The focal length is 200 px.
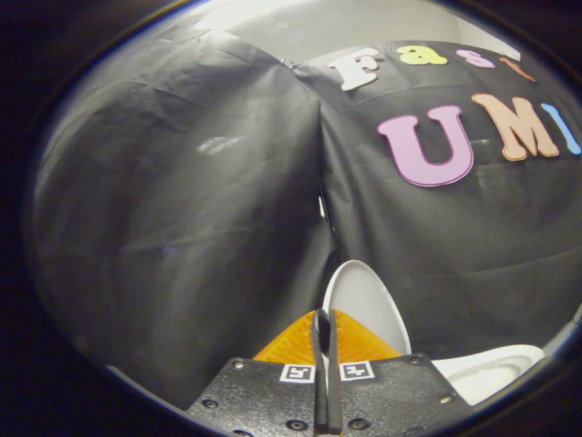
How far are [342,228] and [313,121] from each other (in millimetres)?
483

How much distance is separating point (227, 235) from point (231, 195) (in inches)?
3.77

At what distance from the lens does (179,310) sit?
10.62 inches

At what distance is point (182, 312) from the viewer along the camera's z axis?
0.270 m

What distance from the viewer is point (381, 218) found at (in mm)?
595

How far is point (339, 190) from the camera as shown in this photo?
60.8cm

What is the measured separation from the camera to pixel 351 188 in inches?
24.38

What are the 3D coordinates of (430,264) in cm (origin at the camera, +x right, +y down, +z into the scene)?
(41.9, 16.6, 47.2)

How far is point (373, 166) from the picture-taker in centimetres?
62.4

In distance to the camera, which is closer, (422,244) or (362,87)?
(422,244)

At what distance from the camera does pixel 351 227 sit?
569 mm

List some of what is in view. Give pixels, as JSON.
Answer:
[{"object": "white toilet lid", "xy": [367, 300]}, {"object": "pale wall", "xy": [330, 25]}]

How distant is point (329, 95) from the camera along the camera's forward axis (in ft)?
2.538

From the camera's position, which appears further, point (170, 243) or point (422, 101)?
point (422, 101)

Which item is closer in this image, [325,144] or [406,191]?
[406,191]

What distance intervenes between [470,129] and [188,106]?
887 millimetres

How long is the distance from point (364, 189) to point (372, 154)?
15.5 centimetres

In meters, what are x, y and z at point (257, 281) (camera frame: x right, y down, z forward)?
(-0.072, 0.142, 0.370)
